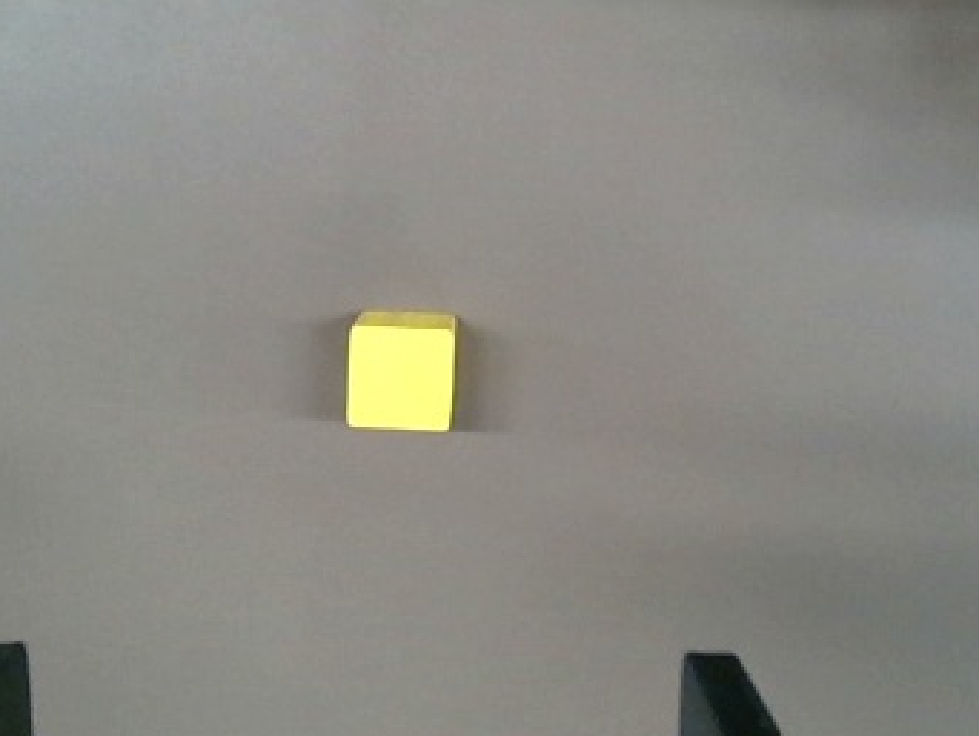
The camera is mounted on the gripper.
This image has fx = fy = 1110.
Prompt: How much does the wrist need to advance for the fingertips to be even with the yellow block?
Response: approx. 14.1 in

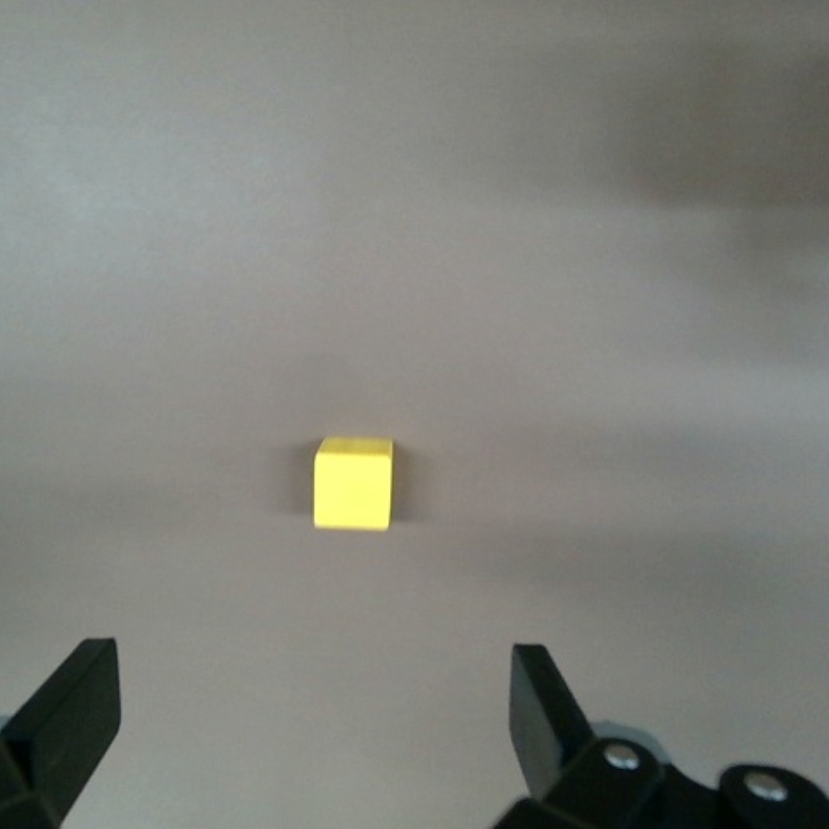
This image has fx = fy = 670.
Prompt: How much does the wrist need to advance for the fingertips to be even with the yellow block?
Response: approx. 10.5 in

